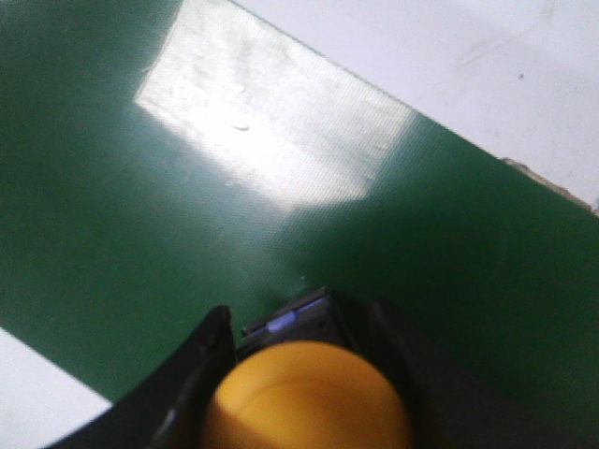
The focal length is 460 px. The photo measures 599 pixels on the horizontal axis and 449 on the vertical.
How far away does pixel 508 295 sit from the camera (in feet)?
0.511

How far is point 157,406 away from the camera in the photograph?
7.2 centimetres

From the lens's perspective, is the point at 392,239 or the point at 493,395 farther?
the point at 392,239

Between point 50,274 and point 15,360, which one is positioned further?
point 15,360

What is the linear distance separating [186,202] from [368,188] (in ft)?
0.215

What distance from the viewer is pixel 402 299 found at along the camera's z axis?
0.524ft

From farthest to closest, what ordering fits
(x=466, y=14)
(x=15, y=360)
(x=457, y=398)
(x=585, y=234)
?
(x=15, y=360), (x=466, y=14), (x=585, y=234), (x=457, y=398)

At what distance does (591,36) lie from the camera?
0.220 metres

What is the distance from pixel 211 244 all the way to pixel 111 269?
0.126 ft

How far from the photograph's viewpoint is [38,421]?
0.814 feet

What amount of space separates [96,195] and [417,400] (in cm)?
13.8

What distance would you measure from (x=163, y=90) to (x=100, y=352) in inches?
3.88

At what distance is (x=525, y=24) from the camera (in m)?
0.223

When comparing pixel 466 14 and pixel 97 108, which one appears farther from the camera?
pixel 466 14

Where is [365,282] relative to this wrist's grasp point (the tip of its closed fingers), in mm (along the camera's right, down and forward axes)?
(21, -8, 45)

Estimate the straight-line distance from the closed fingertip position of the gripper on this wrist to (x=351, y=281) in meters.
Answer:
0.049

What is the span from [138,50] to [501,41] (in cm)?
16.7

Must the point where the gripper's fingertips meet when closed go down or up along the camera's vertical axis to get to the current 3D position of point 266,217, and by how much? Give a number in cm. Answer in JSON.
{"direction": "up", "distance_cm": 3.1}

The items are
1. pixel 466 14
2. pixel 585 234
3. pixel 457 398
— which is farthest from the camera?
pixel 466 14

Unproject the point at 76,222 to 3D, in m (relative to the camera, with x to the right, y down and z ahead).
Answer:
(-0.082, 0.003, 0.172)

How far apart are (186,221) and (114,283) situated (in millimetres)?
35

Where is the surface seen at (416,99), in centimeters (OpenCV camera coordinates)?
(5.9, -5.6, 22.7)

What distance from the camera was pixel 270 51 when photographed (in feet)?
0.540

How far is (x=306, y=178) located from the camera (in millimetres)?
163

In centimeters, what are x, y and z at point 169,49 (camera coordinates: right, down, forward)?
(-4.6, -6.0, 16.9)

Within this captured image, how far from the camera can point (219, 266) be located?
16.6 cm

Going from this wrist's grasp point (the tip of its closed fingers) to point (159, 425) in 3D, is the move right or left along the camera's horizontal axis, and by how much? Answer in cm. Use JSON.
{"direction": "left", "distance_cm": 2.3}
